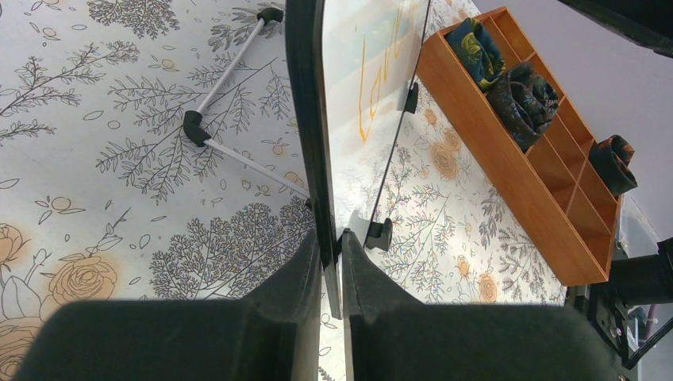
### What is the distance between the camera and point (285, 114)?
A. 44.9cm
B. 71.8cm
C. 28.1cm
C

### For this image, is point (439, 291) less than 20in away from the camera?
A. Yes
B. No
A

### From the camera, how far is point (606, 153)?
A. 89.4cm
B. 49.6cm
B

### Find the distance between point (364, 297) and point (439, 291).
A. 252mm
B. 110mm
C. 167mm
A

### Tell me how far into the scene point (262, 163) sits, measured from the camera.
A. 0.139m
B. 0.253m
B

